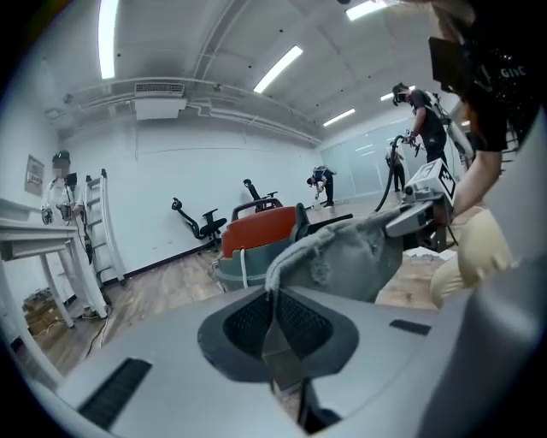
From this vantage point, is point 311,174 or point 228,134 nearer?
point 228,134

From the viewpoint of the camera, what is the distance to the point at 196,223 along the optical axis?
88.72 inches

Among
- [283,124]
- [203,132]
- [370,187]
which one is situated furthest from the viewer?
[370,187]

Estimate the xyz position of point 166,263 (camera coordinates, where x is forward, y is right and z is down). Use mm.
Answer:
(1963, -2026, 821)

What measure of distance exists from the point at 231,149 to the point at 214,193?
1.33m

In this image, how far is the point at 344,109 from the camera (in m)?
4.07

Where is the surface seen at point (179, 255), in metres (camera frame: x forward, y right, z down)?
(2.154, -1.824, 0.696)

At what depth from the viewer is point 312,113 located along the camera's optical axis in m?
4.31

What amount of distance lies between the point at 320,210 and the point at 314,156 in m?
3.51

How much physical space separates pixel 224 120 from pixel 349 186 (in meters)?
5.37

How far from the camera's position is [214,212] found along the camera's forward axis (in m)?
2.70

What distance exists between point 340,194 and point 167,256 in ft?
21.30

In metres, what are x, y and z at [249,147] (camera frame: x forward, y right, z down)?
(3.438, -0.680, -2.102)

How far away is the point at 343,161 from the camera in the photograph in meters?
5.02

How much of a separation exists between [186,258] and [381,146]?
22.955 feet

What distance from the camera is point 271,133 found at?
4053 mm

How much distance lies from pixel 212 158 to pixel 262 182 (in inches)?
59.19

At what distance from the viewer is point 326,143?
17.428 feet

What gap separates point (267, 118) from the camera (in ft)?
11.50

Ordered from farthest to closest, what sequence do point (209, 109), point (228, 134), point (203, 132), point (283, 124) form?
1. point (283, 124)
2. point (228, 134)
3. point (203, 132)
4. point (209, 109)

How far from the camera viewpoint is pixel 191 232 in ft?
7.71

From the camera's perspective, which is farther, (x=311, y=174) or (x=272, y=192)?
(x=311, y=174)

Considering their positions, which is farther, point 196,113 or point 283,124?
point 283,124
